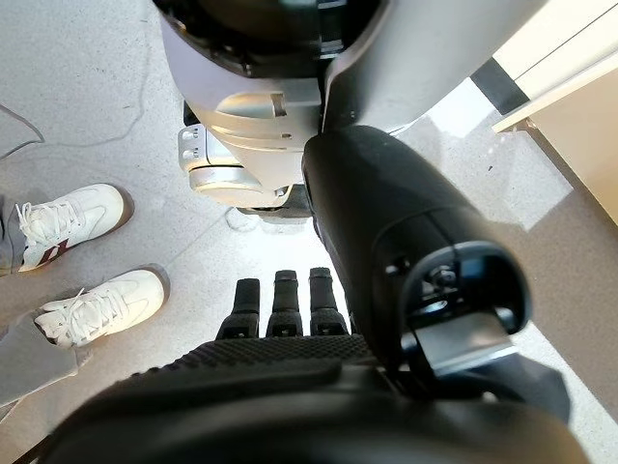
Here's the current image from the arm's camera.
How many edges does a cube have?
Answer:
Twelve edges.
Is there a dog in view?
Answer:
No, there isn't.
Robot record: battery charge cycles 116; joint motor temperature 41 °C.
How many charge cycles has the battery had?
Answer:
The battery has had 116 charge cycles.
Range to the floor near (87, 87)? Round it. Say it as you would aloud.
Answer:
Seventy-four centimetres
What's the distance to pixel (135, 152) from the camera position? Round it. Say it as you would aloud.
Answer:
Seventy-four centimetres
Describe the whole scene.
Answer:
A robot's black hand and parts of its white and black body are seen from above a pale grey floor. On the left, someone wearing white lace-up sneakers is standing nearby. A thin cable lies on the floor, and bright light falls across part of it.
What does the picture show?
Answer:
It shows a downward view of a robot's black hand and its white and black body, with a person's sneakers on the floor to the left.
